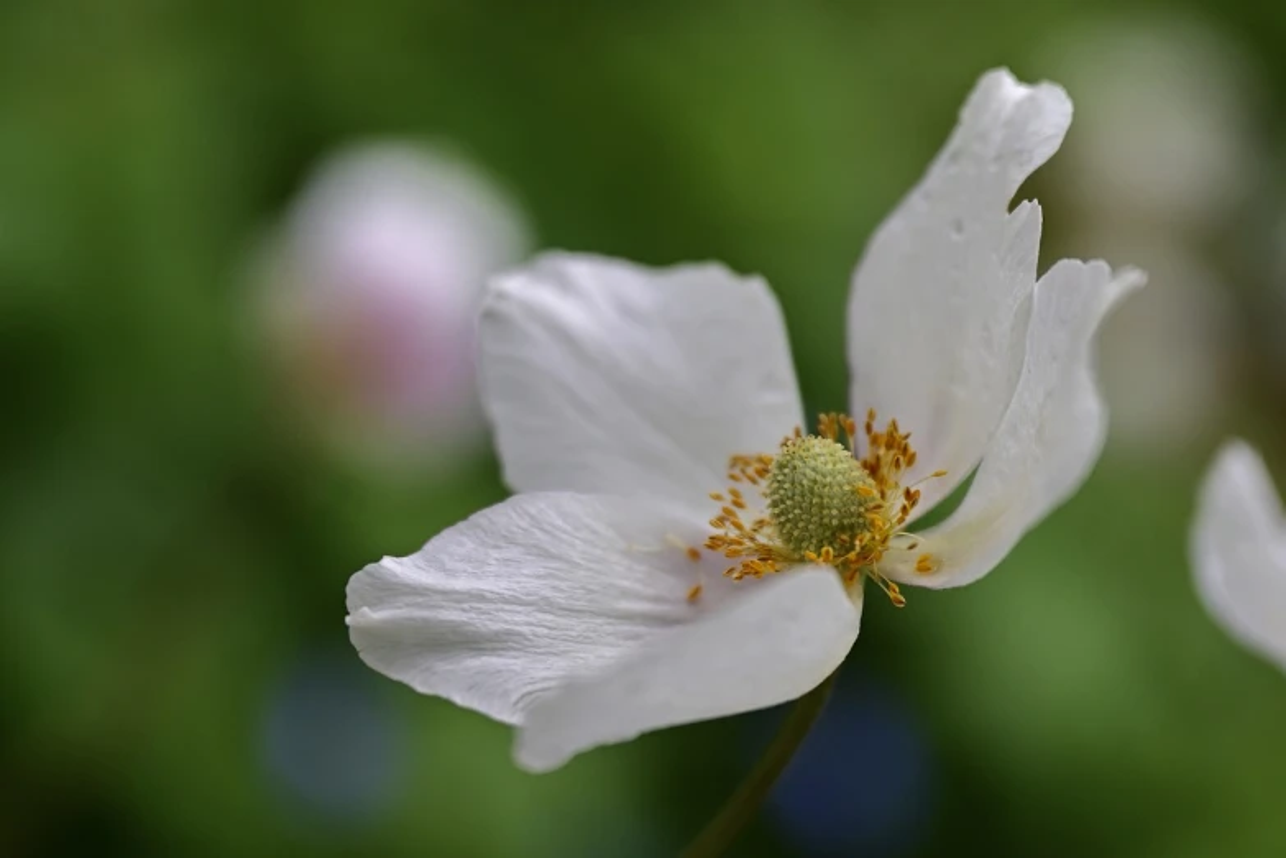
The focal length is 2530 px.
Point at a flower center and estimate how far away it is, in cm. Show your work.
Location: (820, 503)
Endpoints: (707, 539), (943, 472)
Apparent size = √((943 − 707)² + (539 − 472)²) = 245 px
Real size ≈ 1.6 cm
Depth = focal length × real size ÷ apparent size = 2530 × 1.6 ÷ 245 = 16.5 cm
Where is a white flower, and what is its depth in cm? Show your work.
Location: (723, 446)
Endpoints: (394, 676), (1097, 262)
Apparent size = √((1097 − 394)² + (676 − 262)²) = 816 px
Real size ≈ 5.2 cm
Depth = focal length × real size ÷ apparent size = 2530 × 5.2 ÷ 816 = 16.1 cm
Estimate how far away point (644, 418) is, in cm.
17.3
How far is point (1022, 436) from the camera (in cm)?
14.7
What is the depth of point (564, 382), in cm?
17.5
